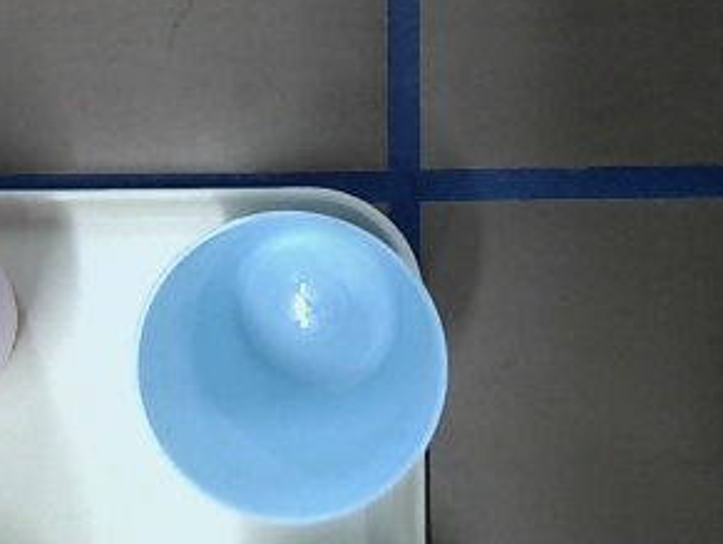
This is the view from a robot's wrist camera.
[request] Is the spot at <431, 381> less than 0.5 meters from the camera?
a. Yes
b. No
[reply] a. Yes
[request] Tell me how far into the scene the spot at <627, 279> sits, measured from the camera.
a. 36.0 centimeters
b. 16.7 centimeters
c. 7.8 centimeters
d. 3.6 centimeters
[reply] a. 36.0 centimeters
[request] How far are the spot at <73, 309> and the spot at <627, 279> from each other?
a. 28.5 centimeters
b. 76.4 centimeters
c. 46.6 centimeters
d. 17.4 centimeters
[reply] d. 17.4 centimeters
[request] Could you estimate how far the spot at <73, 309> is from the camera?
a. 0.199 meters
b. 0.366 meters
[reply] b. 0.366 meters
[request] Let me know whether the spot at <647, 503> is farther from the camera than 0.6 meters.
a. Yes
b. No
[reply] b. No
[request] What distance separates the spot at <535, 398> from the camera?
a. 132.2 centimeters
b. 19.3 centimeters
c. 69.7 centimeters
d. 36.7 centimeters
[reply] d. 36.7 centimeters
